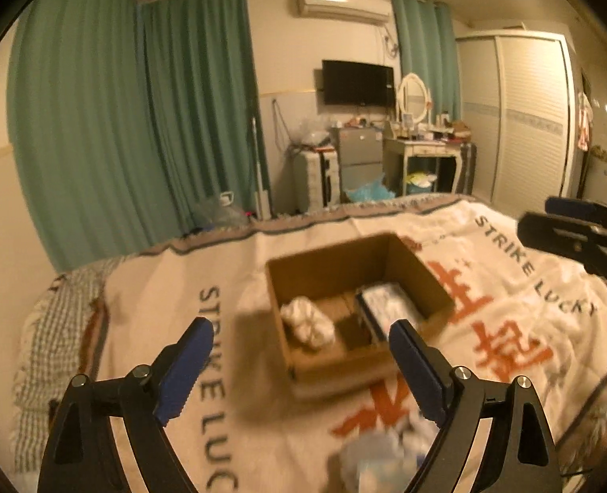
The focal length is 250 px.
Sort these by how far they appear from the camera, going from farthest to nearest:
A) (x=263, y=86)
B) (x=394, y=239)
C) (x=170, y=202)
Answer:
1. (x=170, y=202)
2. (x=263, y=86)
3. (x=394, y=239)

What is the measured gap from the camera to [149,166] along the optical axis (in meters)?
1.51

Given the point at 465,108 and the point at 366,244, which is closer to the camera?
the point at 366,244

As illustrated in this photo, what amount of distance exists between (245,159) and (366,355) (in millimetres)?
2078

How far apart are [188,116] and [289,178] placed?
107.2 cm

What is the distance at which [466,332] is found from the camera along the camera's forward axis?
1.054 feet

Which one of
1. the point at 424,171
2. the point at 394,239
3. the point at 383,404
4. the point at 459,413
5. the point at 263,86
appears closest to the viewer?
the point at 459,413

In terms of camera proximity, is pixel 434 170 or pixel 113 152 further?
pixel 434 170

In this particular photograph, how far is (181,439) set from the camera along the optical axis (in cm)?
22.3

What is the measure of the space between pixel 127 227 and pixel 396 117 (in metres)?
2.36

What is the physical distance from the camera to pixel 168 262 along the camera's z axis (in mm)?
503

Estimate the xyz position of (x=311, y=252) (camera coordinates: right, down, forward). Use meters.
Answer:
(0.013, 0.009, 0.373)

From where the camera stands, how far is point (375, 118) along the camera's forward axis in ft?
6.66

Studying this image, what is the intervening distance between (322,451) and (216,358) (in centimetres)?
21.5

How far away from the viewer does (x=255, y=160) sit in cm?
201.2

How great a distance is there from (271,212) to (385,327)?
2016 mm

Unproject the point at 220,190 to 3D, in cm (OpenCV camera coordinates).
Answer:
(-74.8, -51.5, 210.8)

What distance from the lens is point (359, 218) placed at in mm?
631

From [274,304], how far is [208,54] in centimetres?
214.8

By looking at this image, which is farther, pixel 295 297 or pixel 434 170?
pixel 434 170

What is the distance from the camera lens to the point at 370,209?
0.68m

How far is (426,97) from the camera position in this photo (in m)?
1.93

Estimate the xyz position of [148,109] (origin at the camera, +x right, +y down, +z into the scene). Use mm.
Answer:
(-1250, -1127, 1472)
